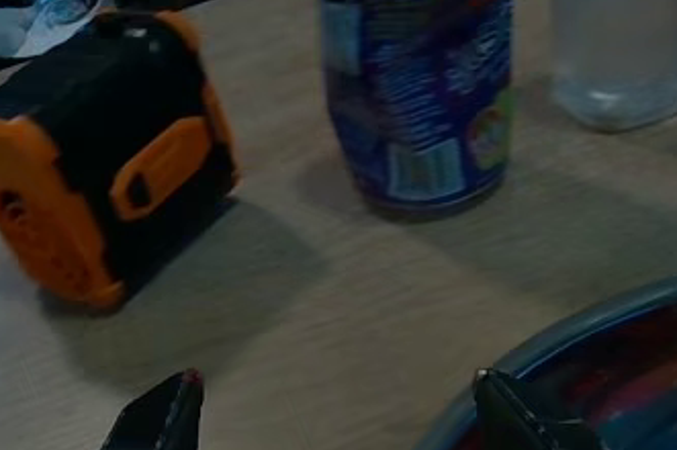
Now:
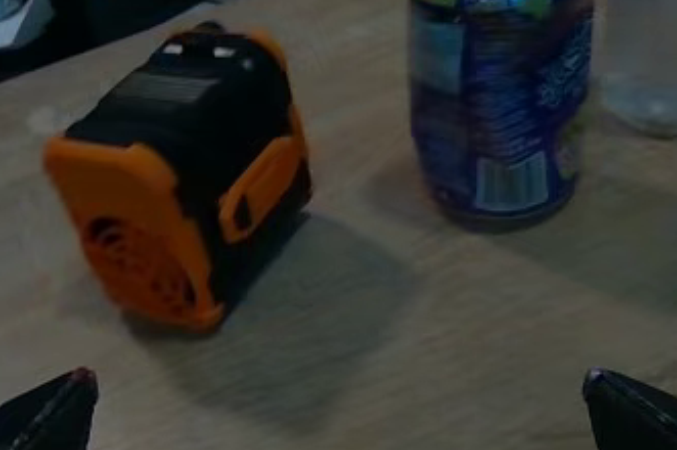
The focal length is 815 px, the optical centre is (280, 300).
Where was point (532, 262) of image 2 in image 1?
[439, 253]
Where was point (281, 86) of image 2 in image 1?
[191, 67]
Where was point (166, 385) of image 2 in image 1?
[56, 359]
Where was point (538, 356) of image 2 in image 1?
[417, 346]
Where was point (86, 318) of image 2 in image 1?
[4, 293]
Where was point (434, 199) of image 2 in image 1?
[360, 188]
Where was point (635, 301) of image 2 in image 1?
[530, 295]
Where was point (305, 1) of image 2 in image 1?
out of view
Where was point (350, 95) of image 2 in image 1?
[311, 86]
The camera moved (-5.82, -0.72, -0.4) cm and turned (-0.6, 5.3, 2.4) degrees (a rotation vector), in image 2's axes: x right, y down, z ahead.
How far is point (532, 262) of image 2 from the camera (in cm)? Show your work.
Same point in image 1: (439, 253)
Lens distortion: small
Corrected for the turn = (439, 253) rotated by (0.6, -5.3, -2.4) degrees = (360, 240)
Parallax in x = 360 - 532 = -172 px
Pixels from centre = 360 - 280 = 80 px
Depth = (focal length × move right - pixels from centre × move ahead) / parallax = (815 × (-5.82) - 80 × (-0.4)) / (-172) = (-4743.3 - (-32)) / (-172) = -4711.3 / (-172) = 27.4 cm
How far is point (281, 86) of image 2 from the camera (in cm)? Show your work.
Same point in image 1: (191, 67)
Lens distortion: small
Corrected for the turn = (191, 67) rotated by (0.6, -5.3, -2.4) degrees = (103, 60)
Parallax in x = 103 - 281 = -178 px
Pixels from centre = 103 - 280 = -177 px
Depth = (focal length × move right - pixels from centre × move ahead) / parallax = (815 × (-5.82) - (-177) × (-0.4)) / (-178) = (-4743.3 - 70.8) / (-178) = -4814.1 / (-178) = 27.0 cm
